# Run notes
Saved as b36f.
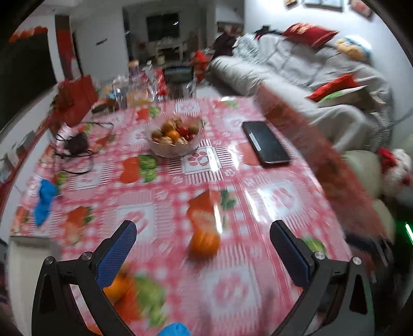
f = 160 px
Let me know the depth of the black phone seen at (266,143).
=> Approx. 338 millimetres
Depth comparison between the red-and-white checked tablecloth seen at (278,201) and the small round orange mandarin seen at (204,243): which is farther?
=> The red-and-white checked tablecloth
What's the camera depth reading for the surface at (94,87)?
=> Approx. 2070 millimetres
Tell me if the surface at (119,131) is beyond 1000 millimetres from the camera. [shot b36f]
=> No
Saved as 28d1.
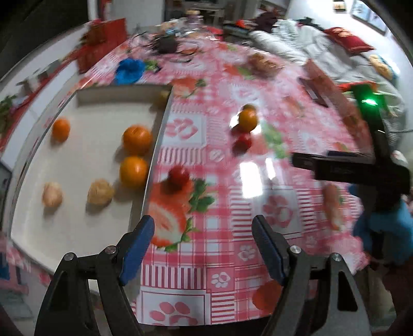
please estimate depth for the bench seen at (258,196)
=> Approx. 187 millimetres
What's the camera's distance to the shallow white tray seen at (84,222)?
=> Approx. 139 millimetres
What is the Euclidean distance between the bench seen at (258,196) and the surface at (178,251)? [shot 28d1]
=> Approx. 114 millimetres
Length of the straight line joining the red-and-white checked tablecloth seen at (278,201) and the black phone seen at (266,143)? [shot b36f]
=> Approx. 147 millimetres
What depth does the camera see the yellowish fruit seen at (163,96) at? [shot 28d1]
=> Approx. 218 millimetres
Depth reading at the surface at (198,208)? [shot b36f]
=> Approx. 250 millimetres
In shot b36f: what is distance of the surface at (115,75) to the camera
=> Approx. 3167 millimetres
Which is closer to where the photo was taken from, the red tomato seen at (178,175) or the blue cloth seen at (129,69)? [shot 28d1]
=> The red tomato
